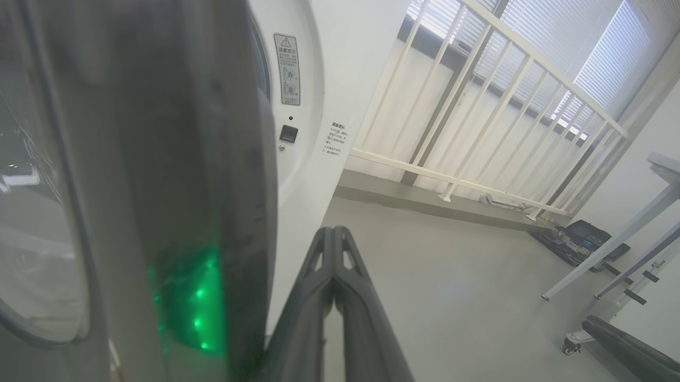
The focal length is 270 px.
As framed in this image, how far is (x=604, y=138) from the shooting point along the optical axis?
1726 mm

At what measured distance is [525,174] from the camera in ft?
5.601

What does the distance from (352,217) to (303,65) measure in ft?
3.057

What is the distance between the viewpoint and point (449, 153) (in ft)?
4.889

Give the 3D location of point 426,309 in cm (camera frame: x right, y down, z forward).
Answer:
(27.3, 37.6, 87.5)

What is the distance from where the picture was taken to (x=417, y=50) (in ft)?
3.683

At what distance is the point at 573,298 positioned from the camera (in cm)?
129.2

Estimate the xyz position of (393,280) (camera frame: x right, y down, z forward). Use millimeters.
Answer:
(183, 306, 947)

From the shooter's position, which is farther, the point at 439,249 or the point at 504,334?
the point at 439,249

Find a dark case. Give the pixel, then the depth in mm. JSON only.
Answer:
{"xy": [580, 238], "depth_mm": 1852}

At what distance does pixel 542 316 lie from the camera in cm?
107.3

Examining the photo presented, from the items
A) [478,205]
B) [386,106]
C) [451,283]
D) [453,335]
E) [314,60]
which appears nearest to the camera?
[314,60]

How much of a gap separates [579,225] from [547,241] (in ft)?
1.171

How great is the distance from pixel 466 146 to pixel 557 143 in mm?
653

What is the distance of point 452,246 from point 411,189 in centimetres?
42.9

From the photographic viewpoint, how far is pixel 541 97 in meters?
1.421

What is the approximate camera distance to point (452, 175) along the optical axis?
156.9 cm

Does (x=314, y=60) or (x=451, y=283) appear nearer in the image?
(x=314, y=60)
